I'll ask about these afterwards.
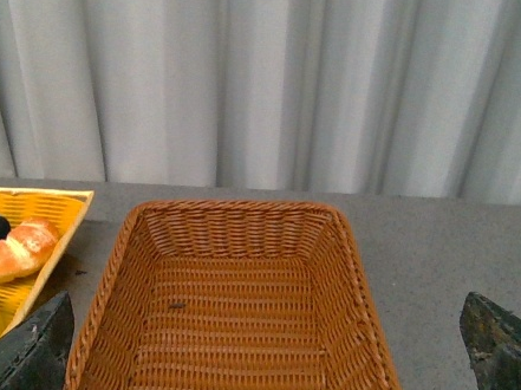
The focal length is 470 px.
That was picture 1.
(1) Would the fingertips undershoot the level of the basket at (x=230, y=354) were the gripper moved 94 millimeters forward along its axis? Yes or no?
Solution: yes
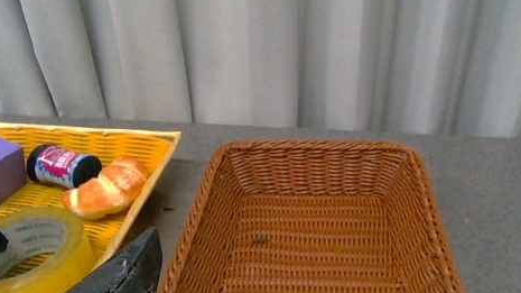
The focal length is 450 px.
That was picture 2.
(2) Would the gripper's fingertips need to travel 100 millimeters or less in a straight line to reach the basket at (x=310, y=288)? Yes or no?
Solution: no
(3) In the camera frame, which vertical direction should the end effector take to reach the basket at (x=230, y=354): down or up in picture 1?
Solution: down
